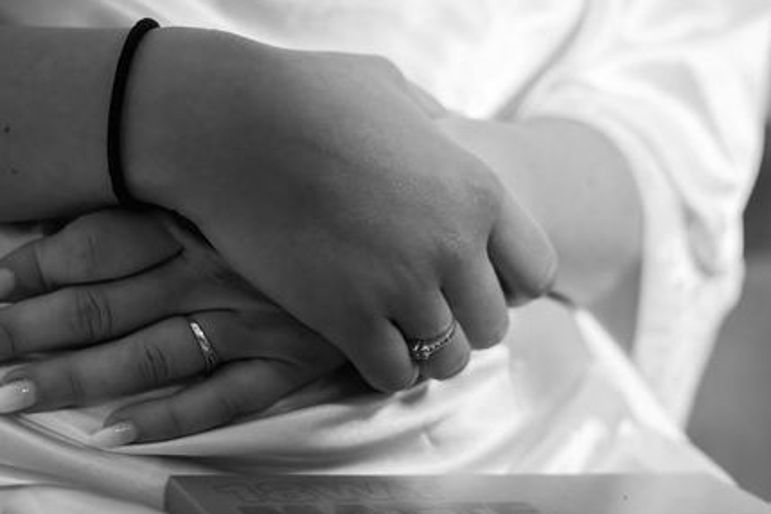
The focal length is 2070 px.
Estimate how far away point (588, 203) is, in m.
0.783
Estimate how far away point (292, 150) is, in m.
0.639
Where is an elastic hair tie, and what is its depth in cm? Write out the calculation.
Position in the image: (117, 112)
Endpoints: (119, 203), (135, 22)
Apparent size = sqrt((135 - 119)^2 + (203 - 22)^2) = 182 px
True size ≈ 5.7 cm
Depth = focal length * true size / apparent size = 2070 * 5.7 / 182 = 64.8 cm
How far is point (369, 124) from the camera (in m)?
0.650
